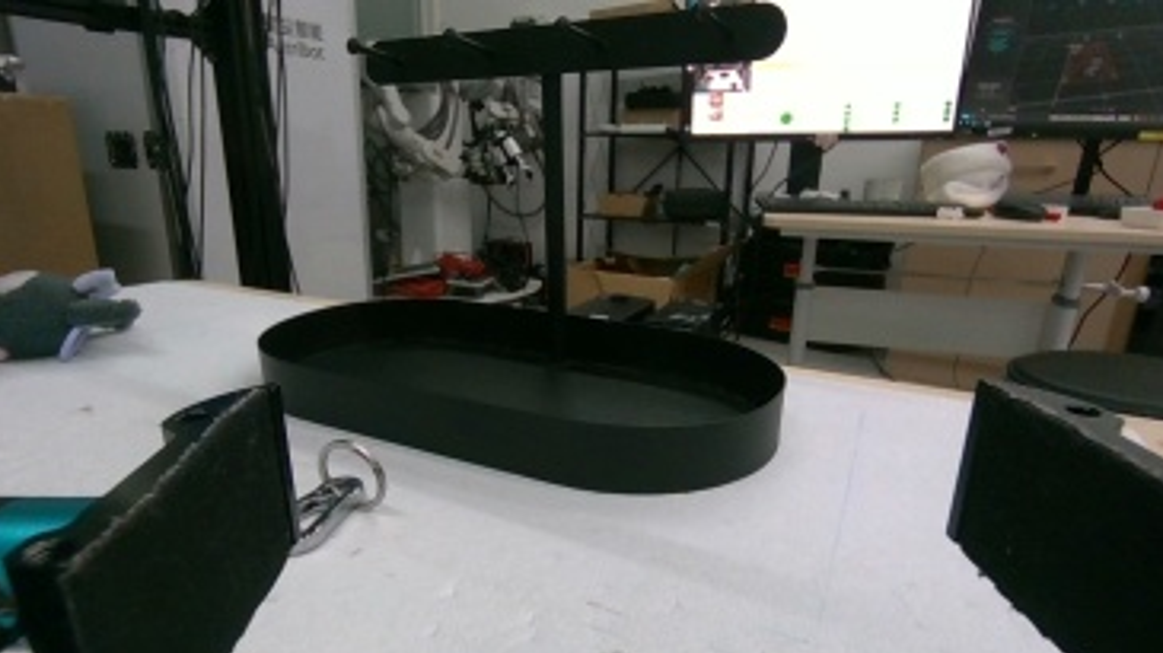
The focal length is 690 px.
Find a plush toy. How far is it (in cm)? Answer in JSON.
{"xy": [14, 320], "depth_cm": 42.9}
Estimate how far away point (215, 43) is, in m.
1.29
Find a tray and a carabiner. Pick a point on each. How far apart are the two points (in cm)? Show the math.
Tray: pixel (524, 431), depth ≈ 29.1 cm
Carabiner: pixel (326, 485), depth ≈ 27.1 cm
Difference across the image ≈ 7.9 cm
Depth difference = 29.1 - 27.1 = 2.0 cm
Straight-line distance = sqrt(difference across the image^2 + depth difference^2) = sqrt(7.9^2 + 2.0^2) = 8.1 cm
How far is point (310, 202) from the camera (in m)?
2.17
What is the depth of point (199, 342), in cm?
48.9
